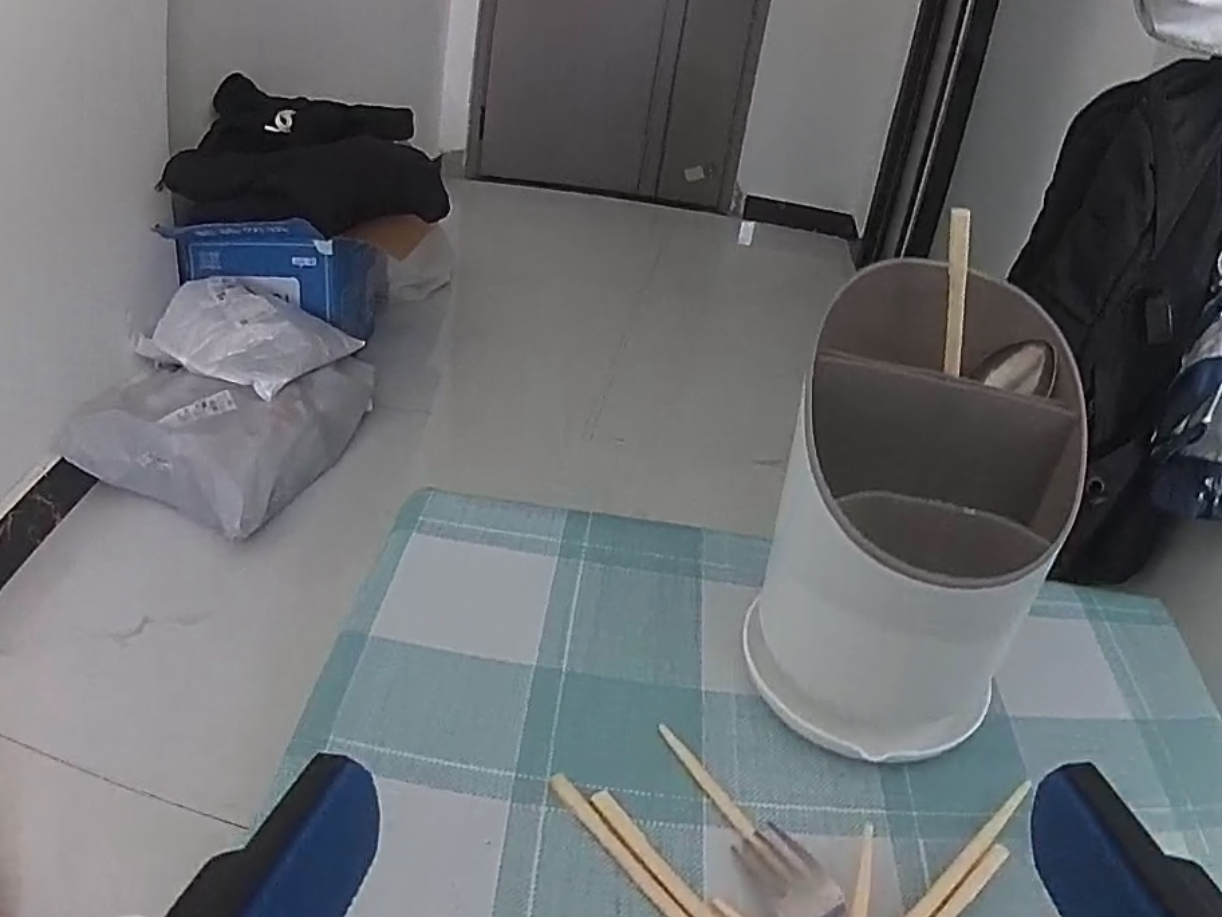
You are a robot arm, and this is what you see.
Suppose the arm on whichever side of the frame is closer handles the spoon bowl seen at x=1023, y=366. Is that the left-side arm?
no

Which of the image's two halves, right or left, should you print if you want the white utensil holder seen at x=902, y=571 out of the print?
left

